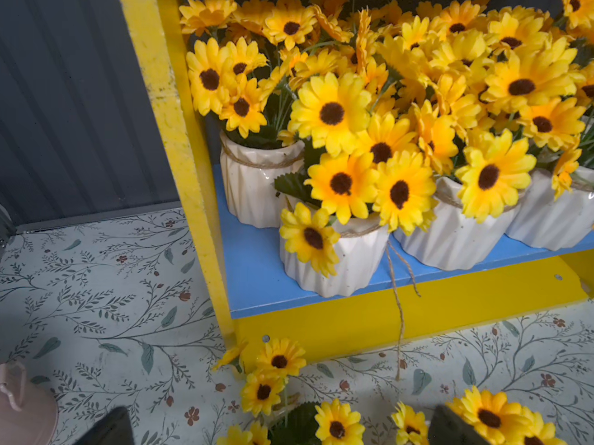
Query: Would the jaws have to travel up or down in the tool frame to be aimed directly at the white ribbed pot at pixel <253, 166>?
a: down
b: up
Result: b
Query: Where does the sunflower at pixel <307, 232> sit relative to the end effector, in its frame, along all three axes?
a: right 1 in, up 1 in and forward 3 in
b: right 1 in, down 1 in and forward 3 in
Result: a
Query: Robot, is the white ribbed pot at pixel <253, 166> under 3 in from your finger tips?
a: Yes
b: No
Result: b
